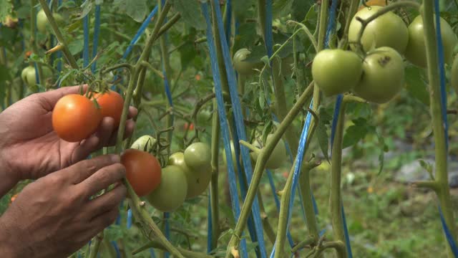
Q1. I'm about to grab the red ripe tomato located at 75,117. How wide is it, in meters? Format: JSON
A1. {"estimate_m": 0.062}

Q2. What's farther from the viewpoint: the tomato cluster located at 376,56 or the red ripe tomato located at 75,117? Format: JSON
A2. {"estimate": "red ripe tomato"}

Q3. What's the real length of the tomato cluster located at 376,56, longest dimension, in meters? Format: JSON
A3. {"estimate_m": 0.162}

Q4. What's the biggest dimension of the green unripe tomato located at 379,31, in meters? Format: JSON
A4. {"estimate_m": 0.068}

